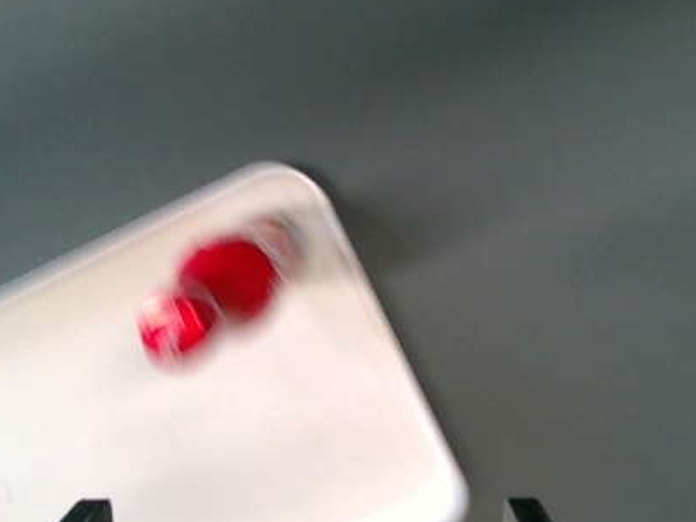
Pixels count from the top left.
<question>i need the depth for the spot at pixel column 243, row 422</question>
<answer>458 millimeters</answer>
<question>Which is the far one, the spot at pixel column 688, row 43 or the tray seen at column 164, row 438?</question>
<answer>the tray seen at column 164, row 438</answer>
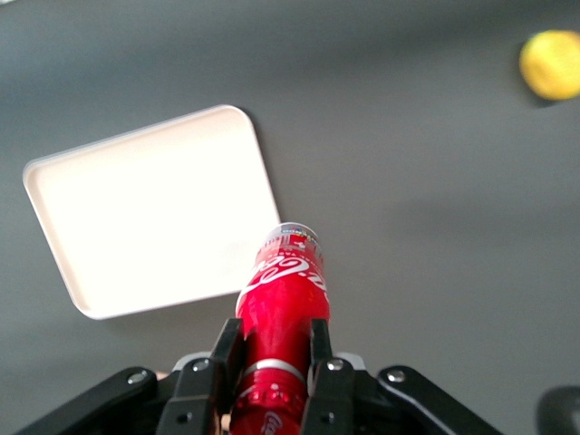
<question>i need the depth for the coke bottle seen at column 281, row 307</question>
<answer>149 millimeters</answer>
<question>Which is the far one, the spot at pixel column 314, row 343 or the spot at pixel column 424, row 299?</question>
<answer>the spot at pixel column 424, row 299</answer>
